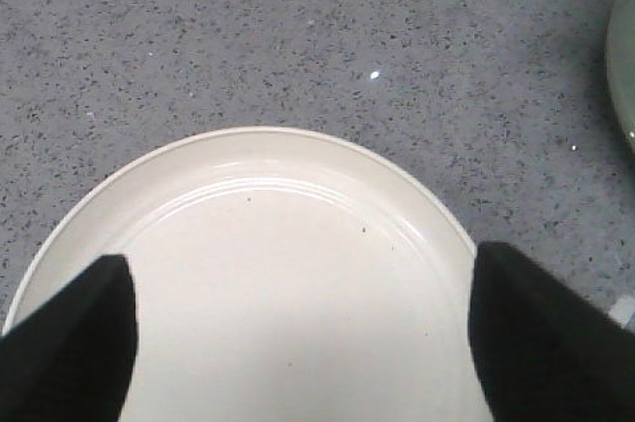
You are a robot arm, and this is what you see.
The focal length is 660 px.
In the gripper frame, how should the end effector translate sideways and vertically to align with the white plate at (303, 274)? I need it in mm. The gripper should go 3 mm right and 96 mm down.
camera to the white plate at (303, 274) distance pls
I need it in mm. Around 294 mm.
